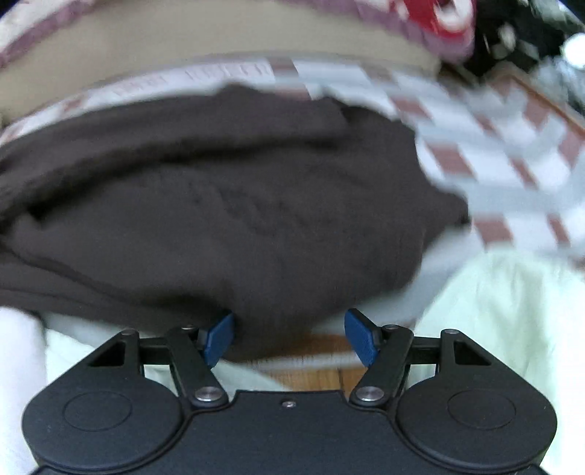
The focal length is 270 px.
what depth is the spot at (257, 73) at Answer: 38.5 centimetres
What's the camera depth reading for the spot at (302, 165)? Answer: 24.3 centimetres
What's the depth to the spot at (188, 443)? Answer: 4.1 centimetres
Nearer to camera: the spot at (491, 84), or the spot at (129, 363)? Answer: the spot at (129, 363)
